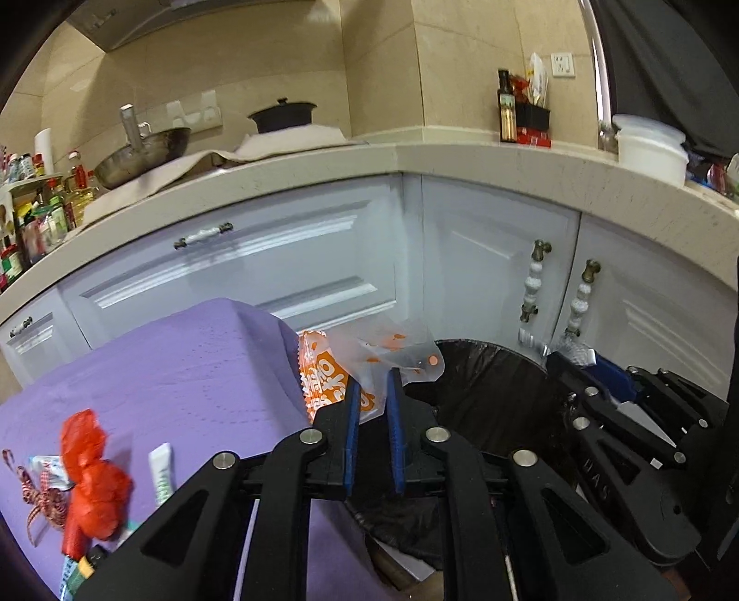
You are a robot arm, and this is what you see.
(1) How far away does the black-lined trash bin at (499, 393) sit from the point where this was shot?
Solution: 33.8 centimetres
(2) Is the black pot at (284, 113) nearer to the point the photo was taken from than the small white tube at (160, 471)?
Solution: no
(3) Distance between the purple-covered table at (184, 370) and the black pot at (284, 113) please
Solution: 67.9 centimetres
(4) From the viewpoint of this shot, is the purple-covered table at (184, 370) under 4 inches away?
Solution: no
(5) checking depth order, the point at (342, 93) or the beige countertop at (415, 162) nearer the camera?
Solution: the beige countertop at (415, 162)
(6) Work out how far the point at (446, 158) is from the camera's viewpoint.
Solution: 39.4 centimetres
